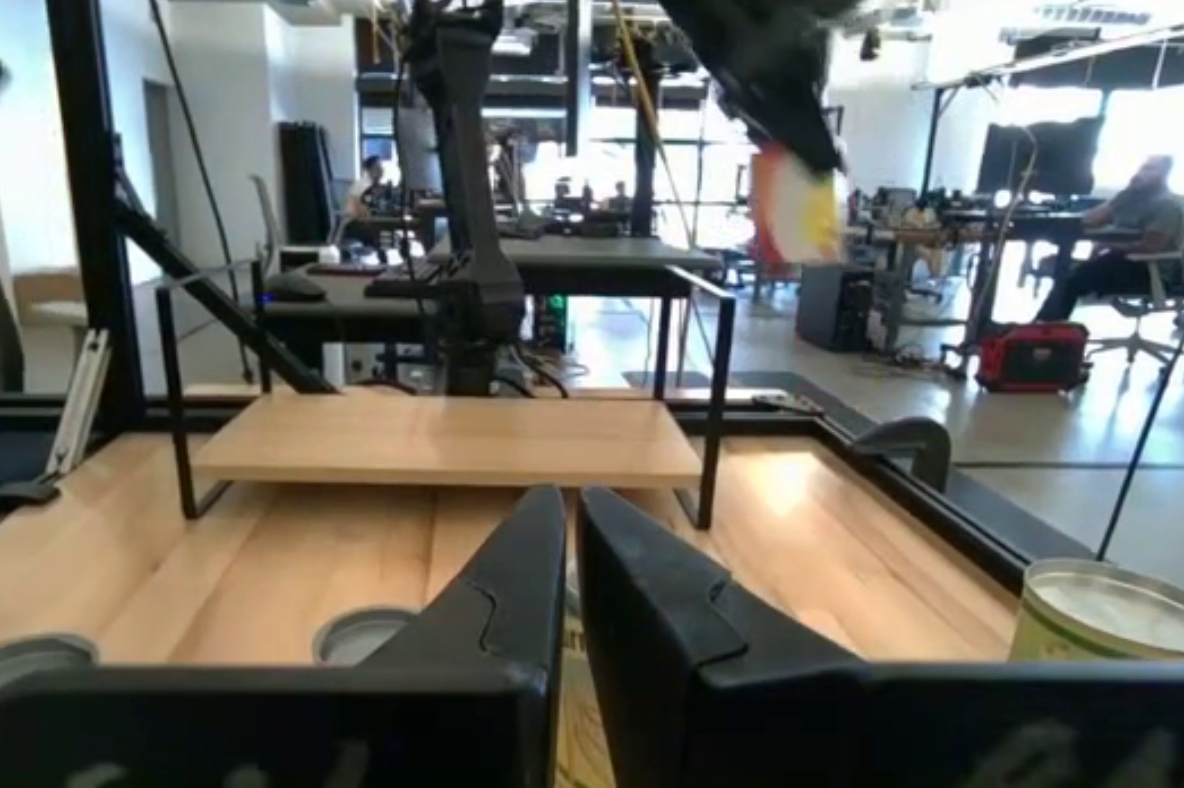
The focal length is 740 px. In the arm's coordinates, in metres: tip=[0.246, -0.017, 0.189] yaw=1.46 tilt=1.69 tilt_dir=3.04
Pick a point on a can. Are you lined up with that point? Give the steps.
Can: at (1103, 614)
Going straight down, the gripper lands: below the picture
Gap right in the picture ≈ 0.232 m
Gap up in the picture ≈ 0.158 m
Picture right, in the arm's axes = (cos(yaw), sin(yaw)) = (cos(1.46), sin(1.46)) = (0.111, 0.994)
Picture up, in the arm's axes = (-sin(yaw), cos(yaw)) = (-0.994, 0.111)
Move = gap right * picture right + gap up * picture up = 0.232 * (0.111, 0.994) + 0.158 * (-0.994, 0.111) = (-0.131, 0.248) m
New position = tip + move = (0.246, -0.017) + (-0.131, 0.248) = (0.115, 0.231) m
Distance to move = sqrt((-0.131)^2 + 0.248^2) = 0.280 m
Lined up (within 0.02 m)? 0.280 >= 0.02, so no
